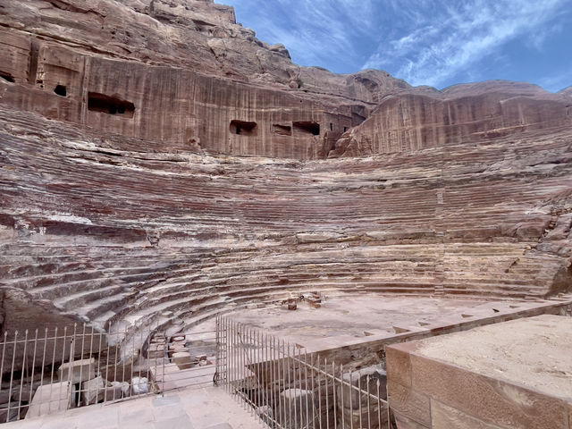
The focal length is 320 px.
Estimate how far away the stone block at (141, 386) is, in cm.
434.0
